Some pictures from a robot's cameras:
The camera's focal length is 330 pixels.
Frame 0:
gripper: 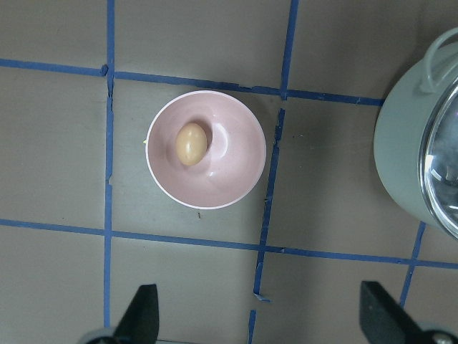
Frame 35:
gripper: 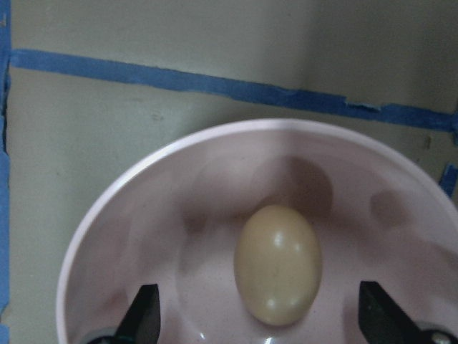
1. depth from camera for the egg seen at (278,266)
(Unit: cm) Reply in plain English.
Measured from the camera, the egg seen at (278,266) is 14.6 cm away.
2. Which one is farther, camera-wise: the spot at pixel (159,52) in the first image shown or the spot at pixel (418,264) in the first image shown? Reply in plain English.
Of the spot at pixel (159,52) in the first image shown and the spot at pixel (418,264) in the first image shown, the camera is farther from the spot at pixel (418,264) in the first image shown.
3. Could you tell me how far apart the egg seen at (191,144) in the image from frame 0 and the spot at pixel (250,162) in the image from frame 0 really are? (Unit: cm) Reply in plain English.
The egg seen at (191,144) in the image from frame 0 and the spot at pixel (250,162) in the image from frame 0 are 8.3 cm apart.
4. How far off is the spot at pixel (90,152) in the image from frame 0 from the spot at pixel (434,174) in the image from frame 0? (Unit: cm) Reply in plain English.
Between the spot at pixel (434,174) in the image from frame 0 and the spot at pixel (90,152) in the image from frame 0, the distance is 47.6 cm.
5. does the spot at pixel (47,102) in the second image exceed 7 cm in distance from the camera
yes
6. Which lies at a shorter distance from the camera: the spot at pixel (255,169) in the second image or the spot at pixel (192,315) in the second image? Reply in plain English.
Between the spot at pixel (255,169) in the second image and the spot at pixel (192,315) in the second image, the lens is nearest to the spot at pixel (255,169) in the second image.
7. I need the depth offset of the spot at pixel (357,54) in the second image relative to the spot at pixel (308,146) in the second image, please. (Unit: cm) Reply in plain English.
From the camera, the spot at pixel (357,54) in the second image is more distant than the spot at pixel (308,146) in the second image by 4.3 cm.
